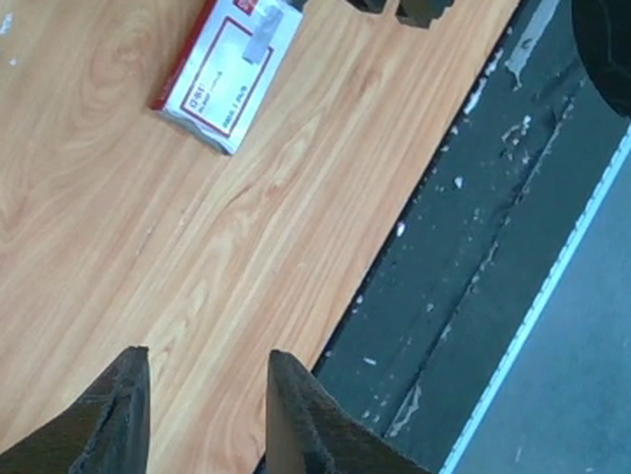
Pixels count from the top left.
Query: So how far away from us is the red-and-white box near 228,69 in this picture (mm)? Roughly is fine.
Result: 315
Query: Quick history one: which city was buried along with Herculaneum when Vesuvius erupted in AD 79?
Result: Pompeii
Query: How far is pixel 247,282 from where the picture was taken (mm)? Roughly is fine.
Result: 355
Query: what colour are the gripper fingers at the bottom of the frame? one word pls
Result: Black
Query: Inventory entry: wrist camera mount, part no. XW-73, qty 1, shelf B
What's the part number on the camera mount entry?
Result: The part number is XW-73.
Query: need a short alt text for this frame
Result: Gripper above a small box on a wood-grain surface
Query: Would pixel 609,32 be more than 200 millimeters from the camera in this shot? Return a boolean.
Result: False
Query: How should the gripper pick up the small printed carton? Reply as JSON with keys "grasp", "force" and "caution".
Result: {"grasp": "pinch across the narrow sides", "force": "light", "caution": "avoid crushing the carton"}
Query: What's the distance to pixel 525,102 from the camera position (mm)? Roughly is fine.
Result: 435
